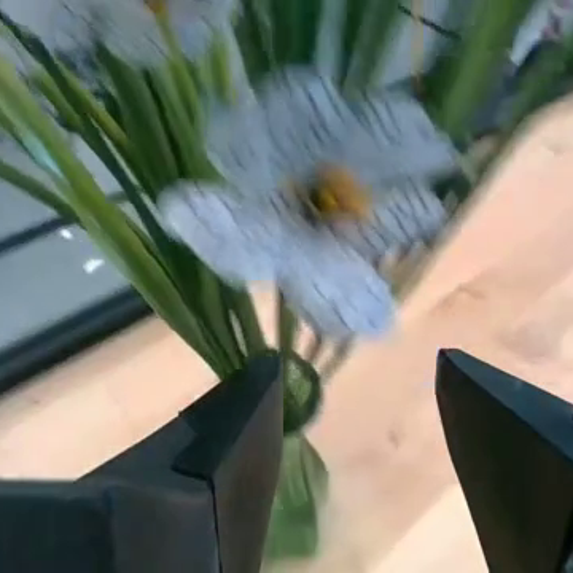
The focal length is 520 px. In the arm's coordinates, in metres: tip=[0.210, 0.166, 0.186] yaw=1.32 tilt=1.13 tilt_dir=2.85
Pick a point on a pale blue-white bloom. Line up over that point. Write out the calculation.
Pale blue-white bloom: pixel (309, 201)
Where the gripper would land: (360, 381)
Gap right in the image: about -0.014 m
Gap up in the image: about -0.002 m
Image right, in the arm's axes = (cos(yaw), sin(yaw)) = (cos(1.32), sin(1.32)) = (0.248, 0.969)
Image up, in the arm's axes = (-sin(yaw), cos(yaw)) = (-0.969, 0.248)
Move = gap right * image right + gap up * image up = -0.014 * (0.248, 0.969) + (-0.002) * (-0.969, 0.248) = (-0.002, -0.014) m
Goal = tip + move = (0.210, 0.166) + (-0.002, -0.014) = (0.208, 0.152) m
Length of the move = sqrt((-0.002)^2 + (-0.014)^2) = 0.014 m
Lined up to begin with (within 0.02 m)? 0.014 < 0.02, so yes
